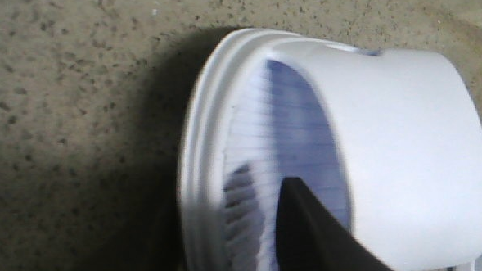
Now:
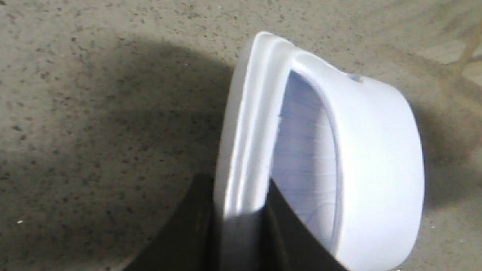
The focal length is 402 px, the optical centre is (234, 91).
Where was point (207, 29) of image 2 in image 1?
out of view
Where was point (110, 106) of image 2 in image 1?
[140, 73]
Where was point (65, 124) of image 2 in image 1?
[77, 99]
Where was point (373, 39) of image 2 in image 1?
out of view
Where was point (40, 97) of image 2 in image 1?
[39, 57]
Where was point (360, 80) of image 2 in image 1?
moved
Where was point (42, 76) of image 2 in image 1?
[43, 26]
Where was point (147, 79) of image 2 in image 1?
[191, 36]
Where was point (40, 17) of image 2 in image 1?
out of view
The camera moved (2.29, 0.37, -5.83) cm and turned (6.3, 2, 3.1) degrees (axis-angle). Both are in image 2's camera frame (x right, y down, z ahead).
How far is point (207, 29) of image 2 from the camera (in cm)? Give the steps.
Same point in image 1: out of view, so can't triangulate
Depth by eye ≈ 24.7 cm
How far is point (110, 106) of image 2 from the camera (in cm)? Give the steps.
Same point in image 1: (140, 73)
Lens distortion: small
Without the rotation = (140, 73) rotated by (-6.3, -2, -3.1) degrees = (125, 123)
Shift in y = 123 − 106 = 17 px
Pixels from centre = 123 − 91 = 32 px
Depth = (focal length × move down − pixels from centre × move ahead) / shift = (402 × 0.37 − 32 × (-5.83)) / 17 = (148.74 − (-186.56)) / 17 = 335.3 / 17 = 19.7 cm
